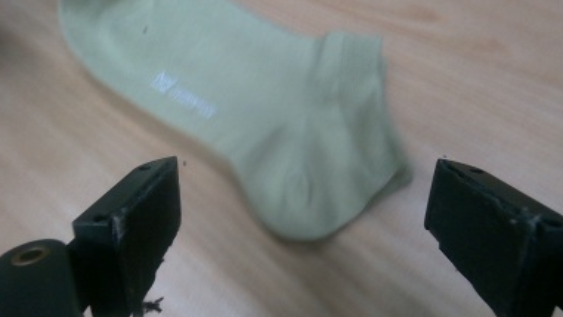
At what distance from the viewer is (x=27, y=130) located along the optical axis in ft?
0.55

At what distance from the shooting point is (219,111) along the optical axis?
16.1 centimetres

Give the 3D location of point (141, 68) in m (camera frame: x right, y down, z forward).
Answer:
(-0.077, -0.050, 0.174)

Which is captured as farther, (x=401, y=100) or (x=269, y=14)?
(x=269, y=14)

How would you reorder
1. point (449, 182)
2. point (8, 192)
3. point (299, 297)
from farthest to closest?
1. point (8, 192)
2. point (299, 297)
3. point (449, 182)

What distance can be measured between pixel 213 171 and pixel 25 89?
0.12 metres

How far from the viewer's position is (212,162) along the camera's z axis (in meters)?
0.15

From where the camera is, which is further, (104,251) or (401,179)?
(401,179)

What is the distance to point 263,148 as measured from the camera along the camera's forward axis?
0.15m

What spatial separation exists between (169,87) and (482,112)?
0.16m

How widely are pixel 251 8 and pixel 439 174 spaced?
14.5 cm

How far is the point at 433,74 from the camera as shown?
16.5cm

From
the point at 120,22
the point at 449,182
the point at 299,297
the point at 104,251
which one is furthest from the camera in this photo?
the point at 120,22

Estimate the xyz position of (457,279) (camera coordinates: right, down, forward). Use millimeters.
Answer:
(72, 50, 133)

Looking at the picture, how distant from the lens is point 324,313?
13.0cm

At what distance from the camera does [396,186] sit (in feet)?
0.48

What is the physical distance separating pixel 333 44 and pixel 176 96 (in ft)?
0.28

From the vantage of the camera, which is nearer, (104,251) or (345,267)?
(104,251)

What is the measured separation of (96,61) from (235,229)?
4.91 inches

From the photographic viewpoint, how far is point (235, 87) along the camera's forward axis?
16.7 centimetres

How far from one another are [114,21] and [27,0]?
0.07 meters

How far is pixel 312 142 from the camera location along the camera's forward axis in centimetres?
15.4

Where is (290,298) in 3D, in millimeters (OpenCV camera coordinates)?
(4, 58, 133)
